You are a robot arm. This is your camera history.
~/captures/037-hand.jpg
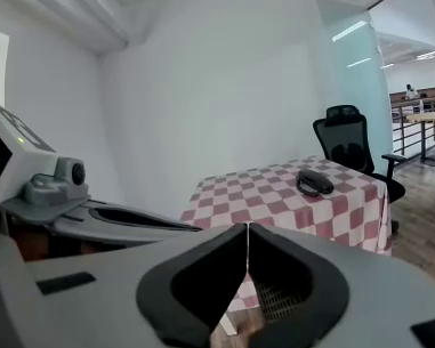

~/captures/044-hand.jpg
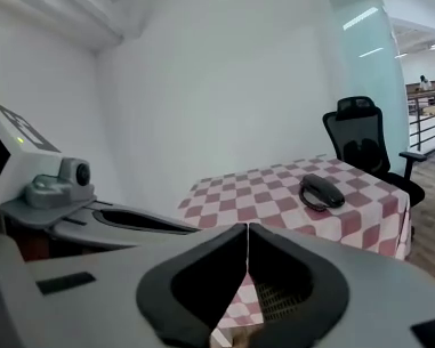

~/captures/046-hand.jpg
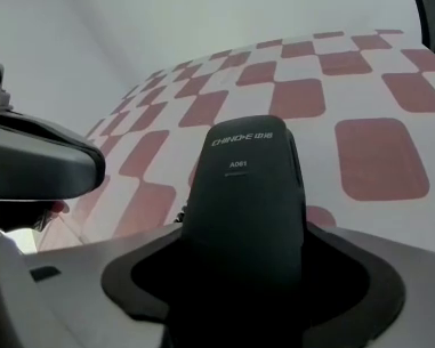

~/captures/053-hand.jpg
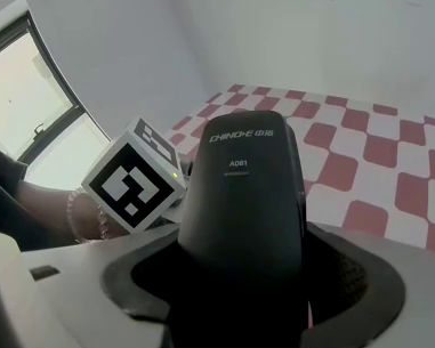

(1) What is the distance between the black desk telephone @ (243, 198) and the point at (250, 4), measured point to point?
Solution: 47.3 inches
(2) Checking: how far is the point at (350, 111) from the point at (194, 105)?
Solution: 60.3 inches
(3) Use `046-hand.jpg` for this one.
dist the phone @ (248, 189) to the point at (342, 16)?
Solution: 39.4 inches
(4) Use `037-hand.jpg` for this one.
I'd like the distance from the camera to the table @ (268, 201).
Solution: 25.9 inches
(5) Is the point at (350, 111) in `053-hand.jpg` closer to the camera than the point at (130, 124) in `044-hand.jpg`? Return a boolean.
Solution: true
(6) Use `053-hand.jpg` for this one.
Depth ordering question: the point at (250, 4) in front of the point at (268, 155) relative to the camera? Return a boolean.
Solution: false
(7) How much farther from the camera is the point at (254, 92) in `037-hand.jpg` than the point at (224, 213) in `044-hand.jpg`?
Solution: 33.1 inches
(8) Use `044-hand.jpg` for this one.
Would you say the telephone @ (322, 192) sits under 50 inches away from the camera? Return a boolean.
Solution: true
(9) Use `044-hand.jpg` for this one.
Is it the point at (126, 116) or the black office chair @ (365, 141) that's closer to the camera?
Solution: the black office chair @ (365, 141)
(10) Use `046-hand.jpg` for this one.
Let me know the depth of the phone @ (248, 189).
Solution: 3.7 inches
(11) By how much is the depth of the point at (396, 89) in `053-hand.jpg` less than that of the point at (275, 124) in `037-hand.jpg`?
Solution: 39.7 inches
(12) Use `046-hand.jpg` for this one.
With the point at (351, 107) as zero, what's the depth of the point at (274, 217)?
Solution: -2.0 inches
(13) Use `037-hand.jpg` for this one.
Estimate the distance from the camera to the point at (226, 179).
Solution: 40.0 inches
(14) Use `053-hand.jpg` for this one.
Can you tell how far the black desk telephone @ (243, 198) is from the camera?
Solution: 3.2 inches
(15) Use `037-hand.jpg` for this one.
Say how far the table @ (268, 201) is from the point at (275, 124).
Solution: 44.1 inches
